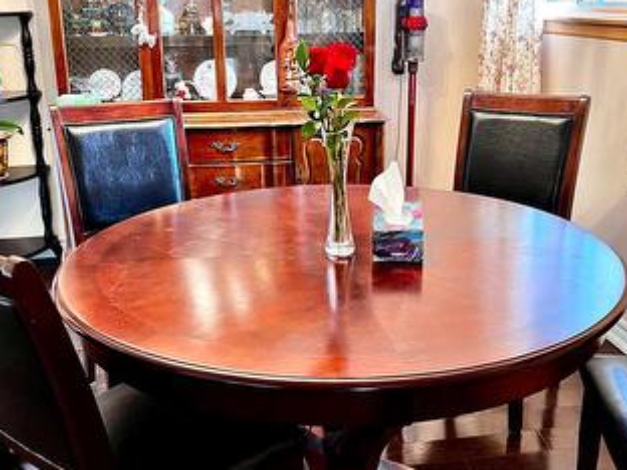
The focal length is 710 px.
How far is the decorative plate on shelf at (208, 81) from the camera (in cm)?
348.2
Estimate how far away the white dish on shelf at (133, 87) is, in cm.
343.8
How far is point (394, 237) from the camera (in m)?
1.501
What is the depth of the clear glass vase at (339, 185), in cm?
151.8
